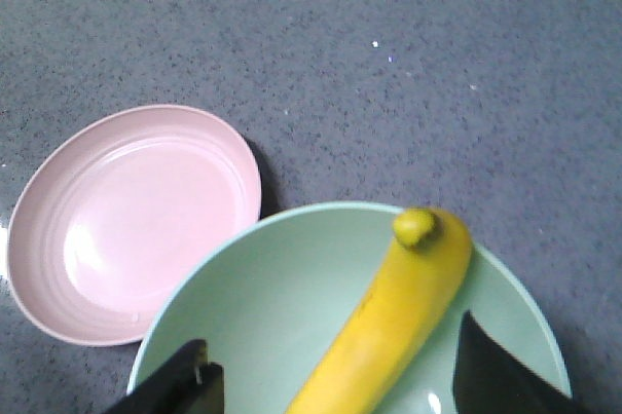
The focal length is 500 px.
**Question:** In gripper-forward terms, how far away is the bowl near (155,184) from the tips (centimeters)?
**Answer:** about 29.2 cm

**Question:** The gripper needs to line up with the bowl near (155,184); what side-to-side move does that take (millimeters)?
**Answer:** left 139 mm

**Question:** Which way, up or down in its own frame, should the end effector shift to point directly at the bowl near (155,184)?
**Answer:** down

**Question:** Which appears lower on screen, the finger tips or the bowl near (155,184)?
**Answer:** the finger tips

